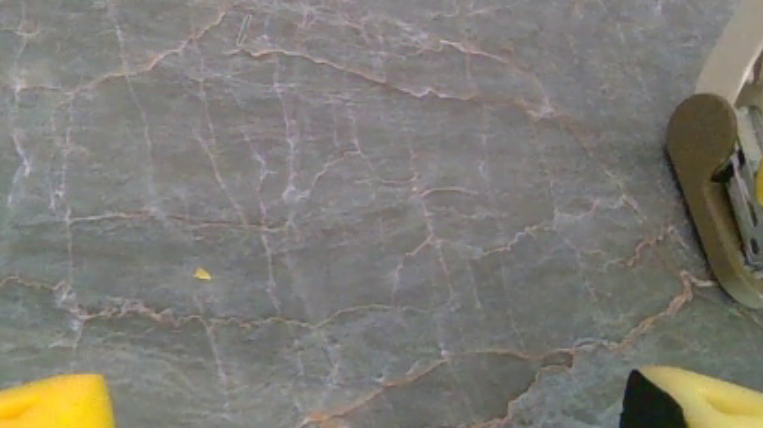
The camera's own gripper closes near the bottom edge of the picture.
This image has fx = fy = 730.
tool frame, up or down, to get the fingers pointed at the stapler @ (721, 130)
down
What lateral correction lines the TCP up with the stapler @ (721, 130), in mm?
110 mm right
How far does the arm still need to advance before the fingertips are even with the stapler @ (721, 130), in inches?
5.4 in
